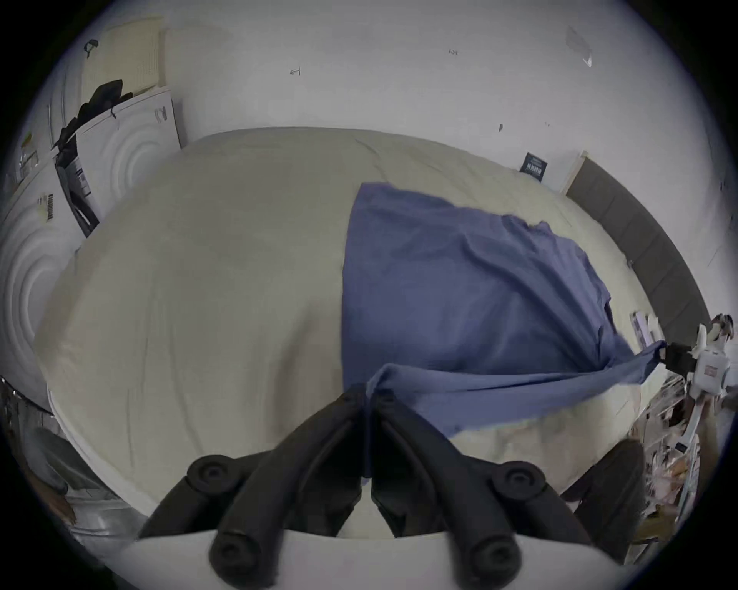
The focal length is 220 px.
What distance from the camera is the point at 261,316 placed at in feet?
0.675

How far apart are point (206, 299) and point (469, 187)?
590 millimetres

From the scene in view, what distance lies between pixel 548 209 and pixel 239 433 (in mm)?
935

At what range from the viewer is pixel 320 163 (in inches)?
17.02

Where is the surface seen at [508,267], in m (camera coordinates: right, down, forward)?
(0.209, -0.043, 0.283)

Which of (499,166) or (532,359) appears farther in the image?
(499,166)

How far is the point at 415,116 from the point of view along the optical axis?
744mm

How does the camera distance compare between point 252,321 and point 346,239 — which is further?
point 346,239

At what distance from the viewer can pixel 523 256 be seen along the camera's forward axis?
1.020 ft

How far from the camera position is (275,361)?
184 millimetres

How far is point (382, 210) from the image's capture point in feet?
1.086

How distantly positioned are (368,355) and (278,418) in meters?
0.100

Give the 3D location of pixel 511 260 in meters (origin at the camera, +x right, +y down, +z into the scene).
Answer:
(0.230, -0.058, 0.303)

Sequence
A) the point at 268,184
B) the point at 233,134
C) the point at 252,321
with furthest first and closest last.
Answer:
1. the point at 233,134
2. the point at 268,184
3. the point at 252,321

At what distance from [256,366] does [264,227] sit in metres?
0.199

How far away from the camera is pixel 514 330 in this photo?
0.757 feet

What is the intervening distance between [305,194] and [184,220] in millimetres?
229

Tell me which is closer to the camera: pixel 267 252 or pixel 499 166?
pixel 267 252

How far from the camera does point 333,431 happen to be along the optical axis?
2.75 inches

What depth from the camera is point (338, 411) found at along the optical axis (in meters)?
0.083

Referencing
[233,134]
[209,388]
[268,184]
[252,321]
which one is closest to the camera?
[209,388]

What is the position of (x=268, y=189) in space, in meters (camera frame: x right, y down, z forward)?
(-0.185, -0.196, 0.343)

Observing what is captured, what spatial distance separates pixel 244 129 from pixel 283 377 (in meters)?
1.147
